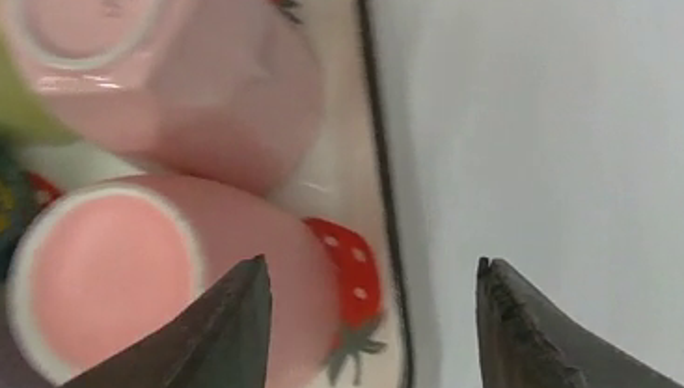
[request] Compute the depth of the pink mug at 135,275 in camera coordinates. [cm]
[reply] 22 centimetres
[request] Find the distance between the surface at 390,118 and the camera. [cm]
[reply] 32 centimetres
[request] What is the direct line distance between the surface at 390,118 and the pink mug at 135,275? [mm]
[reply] 135 millimetres
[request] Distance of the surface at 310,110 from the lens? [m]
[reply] 0.31 metres
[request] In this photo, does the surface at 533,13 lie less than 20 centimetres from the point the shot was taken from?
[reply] No
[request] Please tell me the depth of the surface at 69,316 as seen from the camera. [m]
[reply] 0.22 metres
